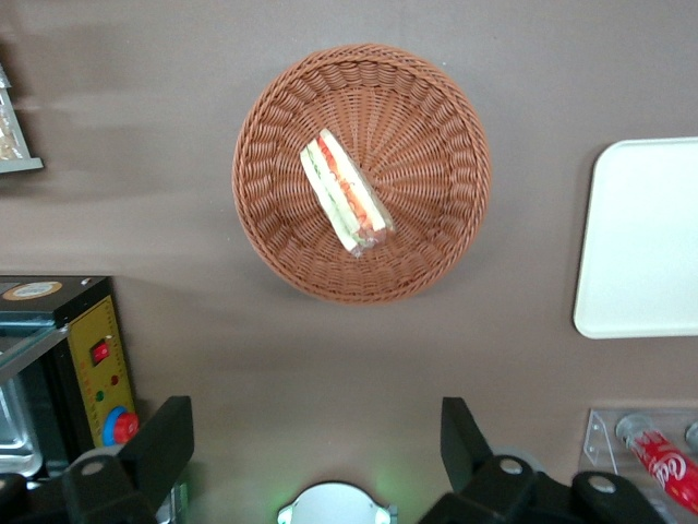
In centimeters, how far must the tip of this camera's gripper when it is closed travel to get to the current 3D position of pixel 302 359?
47.0

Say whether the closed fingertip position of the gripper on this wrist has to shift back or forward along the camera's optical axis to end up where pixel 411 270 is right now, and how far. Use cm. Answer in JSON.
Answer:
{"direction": "forward", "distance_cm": 37.1}

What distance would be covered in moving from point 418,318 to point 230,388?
0.30 metres

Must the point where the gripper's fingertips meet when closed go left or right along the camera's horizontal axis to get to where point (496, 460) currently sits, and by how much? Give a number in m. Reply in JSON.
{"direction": "right", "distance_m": 0.049}

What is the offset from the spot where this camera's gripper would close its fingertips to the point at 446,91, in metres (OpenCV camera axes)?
(0.111, -0.237, 0.277)

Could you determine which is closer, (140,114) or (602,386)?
(140,114)

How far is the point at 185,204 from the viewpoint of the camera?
55.0 centimetres

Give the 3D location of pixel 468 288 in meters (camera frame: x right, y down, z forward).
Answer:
(0.160, 0.029, 0.580)

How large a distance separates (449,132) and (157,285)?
43.6 centimetres

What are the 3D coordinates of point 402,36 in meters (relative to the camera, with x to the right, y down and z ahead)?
(0.058, -0.263, 0.480)

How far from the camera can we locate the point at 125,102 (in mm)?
510

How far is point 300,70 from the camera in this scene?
1.438ft

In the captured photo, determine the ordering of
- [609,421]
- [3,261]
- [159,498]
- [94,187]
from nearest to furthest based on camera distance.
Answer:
1. [159,498]
2. [94,187]
3. [3,261]
4. [609,421]

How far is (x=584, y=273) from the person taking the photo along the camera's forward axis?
563 millimetres

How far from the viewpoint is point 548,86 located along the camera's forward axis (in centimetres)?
49.4

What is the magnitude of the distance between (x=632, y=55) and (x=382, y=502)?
0.73 m

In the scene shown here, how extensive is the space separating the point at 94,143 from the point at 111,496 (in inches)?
21.69

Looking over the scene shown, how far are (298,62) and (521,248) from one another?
35.9 centimetres

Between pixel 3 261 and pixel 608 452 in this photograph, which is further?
pixel 608 452

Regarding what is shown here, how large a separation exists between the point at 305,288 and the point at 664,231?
0.47 meters

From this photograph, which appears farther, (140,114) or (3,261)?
(3,261)

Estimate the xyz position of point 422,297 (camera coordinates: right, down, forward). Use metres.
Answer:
(0.098, 0.041, 0.586)

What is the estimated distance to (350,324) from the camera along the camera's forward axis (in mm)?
602

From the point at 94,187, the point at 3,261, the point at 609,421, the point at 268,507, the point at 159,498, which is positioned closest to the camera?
the point at 159,498

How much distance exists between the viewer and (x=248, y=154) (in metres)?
0.48

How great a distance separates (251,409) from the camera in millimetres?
654

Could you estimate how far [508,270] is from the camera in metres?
0.57
